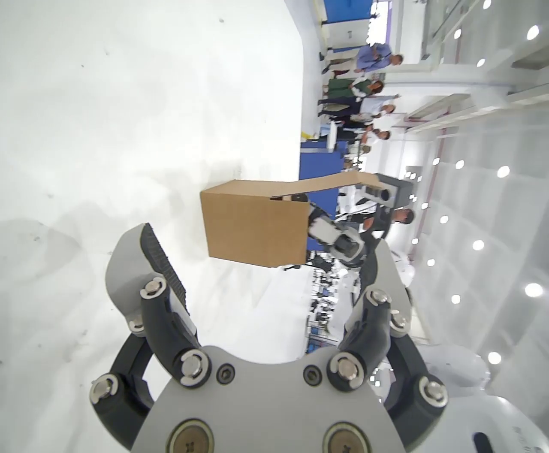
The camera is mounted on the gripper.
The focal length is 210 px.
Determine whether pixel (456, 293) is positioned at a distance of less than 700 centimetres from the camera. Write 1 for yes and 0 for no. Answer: 1
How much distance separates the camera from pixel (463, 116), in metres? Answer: 4.791 metres
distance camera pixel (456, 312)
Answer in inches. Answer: 187.3 inches
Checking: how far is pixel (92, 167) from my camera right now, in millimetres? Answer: 119 millimetres
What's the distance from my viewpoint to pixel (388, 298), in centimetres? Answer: 8.0 centimetres
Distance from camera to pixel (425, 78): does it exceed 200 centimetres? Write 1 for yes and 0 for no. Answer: 1
